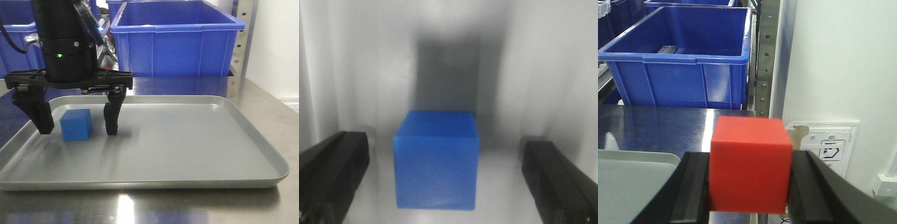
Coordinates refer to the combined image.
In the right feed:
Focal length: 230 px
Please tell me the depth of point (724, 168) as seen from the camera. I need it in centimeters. approximately 9.1 centimeters
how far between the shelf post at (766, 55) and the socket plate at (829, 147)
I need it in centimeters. approximately 47.5 centimeters
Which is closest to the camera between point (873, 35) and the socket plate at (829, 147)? point (873, 35)
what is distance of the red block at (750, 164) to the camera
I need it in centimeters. approximately 9.1 centimeters
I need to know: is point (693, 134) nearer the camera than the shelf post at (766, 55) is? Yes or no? yes
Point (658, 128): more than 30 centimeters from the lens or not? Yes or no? yes
